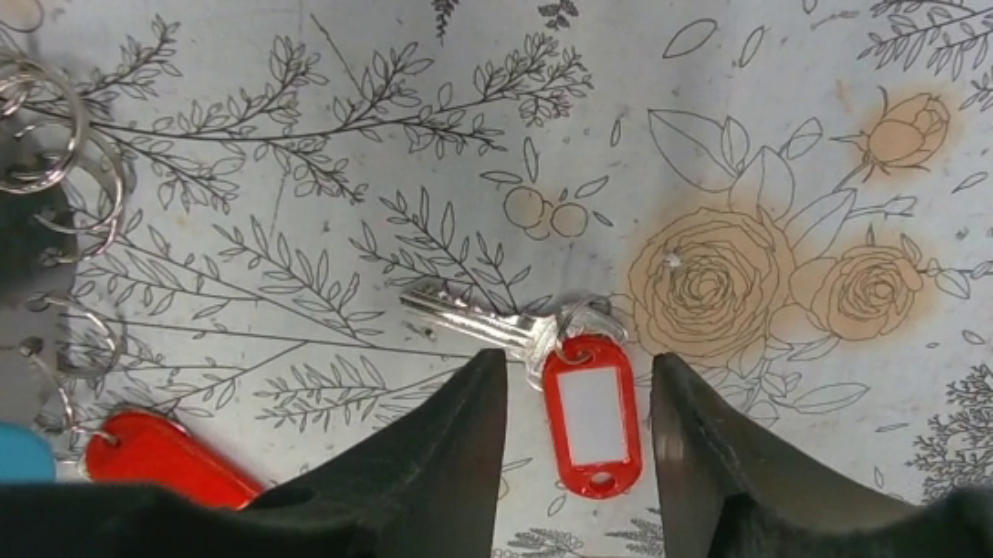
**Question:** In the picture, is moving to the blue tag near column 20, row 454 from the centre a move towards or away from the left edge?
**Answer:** towards

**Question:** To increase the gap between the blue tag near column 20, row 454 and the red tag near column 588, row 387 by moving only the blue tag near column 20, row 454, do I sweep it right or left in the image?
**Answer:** left

